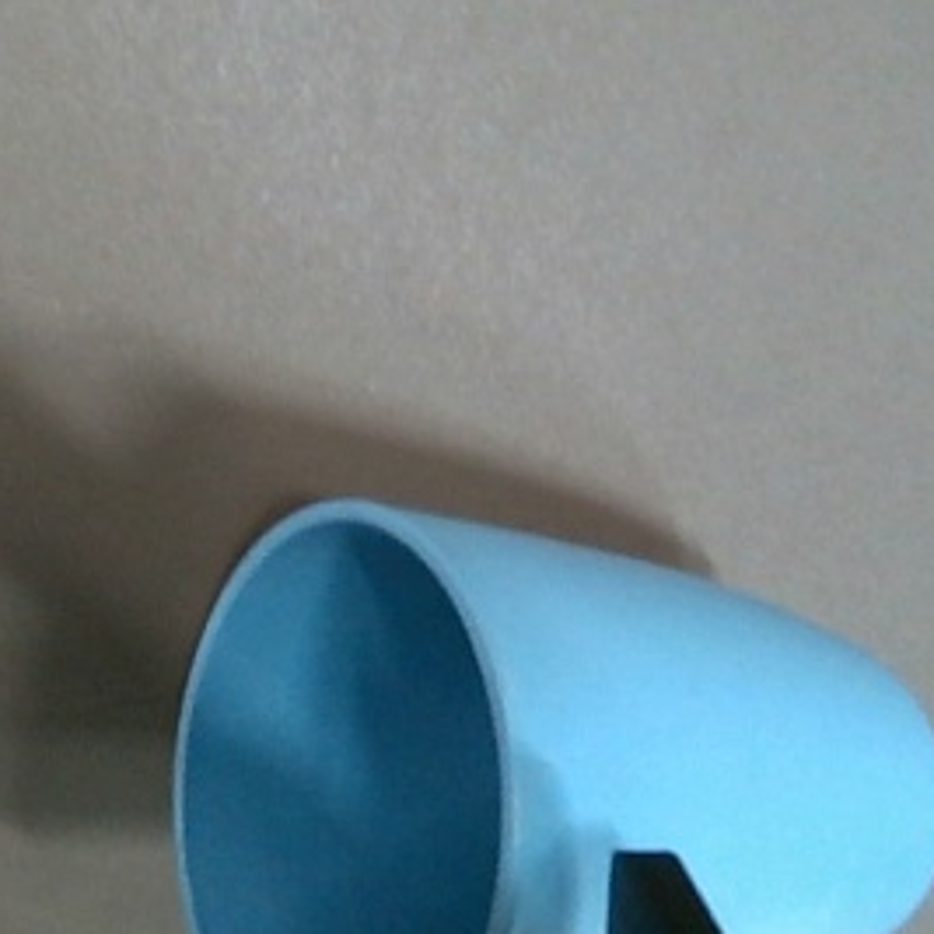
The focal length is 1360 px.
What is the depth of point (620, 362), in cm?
21.2
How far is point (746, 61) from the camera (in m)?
0.198
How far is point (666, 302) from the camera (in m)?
0.210
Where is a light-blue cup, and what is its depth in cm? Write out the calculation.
Position in the image: (442, 711)
Opposite edges: (177, 774), (901, 919)
Apparent size = sqrt((901 - 177)^2 + (919 - 774)^2) = 738 px
True size: about 12.0 cm
Depth = focal length * true size / apparent size = 1360 * 12.0 / 738 = 22.1 cm
